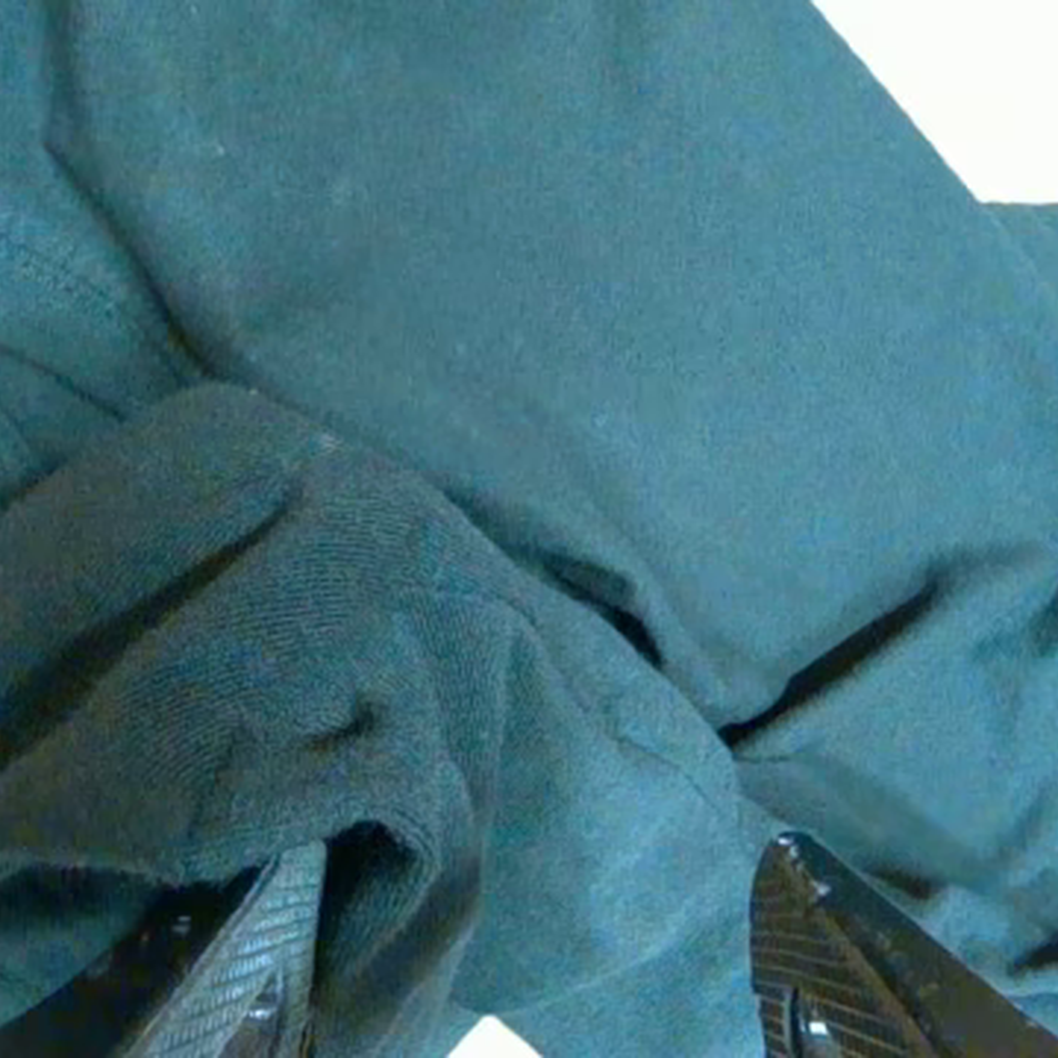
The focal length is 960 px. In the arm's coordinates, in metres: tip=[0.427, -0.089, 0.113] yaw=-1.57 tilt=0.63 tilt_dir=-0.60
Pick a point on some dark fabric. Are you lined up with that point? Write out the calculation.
Dark fabric: pixel (927, 474)
Where the gripper would land if it went straight down: (329, 709)
Gap right in the picture ≈ 0.167 m
Gap up in the picture ≈ 0.059 m
Picture right, in the arm's axes = (cos(yaw), sin(yaw)) = (cos(-1.57), sin(-1.57)) = (0.001, -1.000)
Picture up, in the arm's axes = (-sin(yaw), cos(yaw)) = (1.000, 0.001)
Move = gap right * picture right + gap up * picture up = 0.167 * (0.001, -1.000) + 0.059 * (1.000, 0.001) = (0.059, -0.167) m
Goal = tip + move = (0.427, -0.089) + (0.059, -0.167) = (0.486, -0.256) m
Length of the move = sqrt(0.059^2 + (-0.167)^2) = 0.177 m
Lined up (within 0.02 m)? 0.177 >= 0.02, so no
